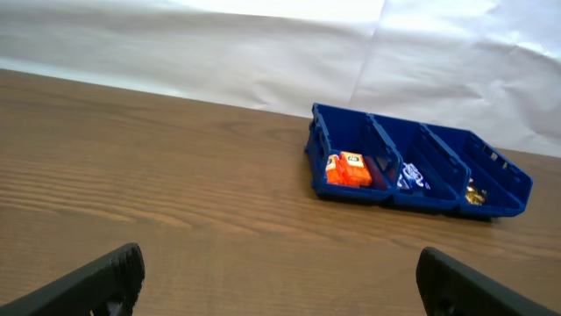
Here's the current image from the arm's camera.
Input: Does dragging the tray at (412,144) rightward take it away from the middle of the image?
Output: yes
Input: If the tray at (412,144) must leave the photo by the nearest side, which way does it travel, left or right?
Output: right
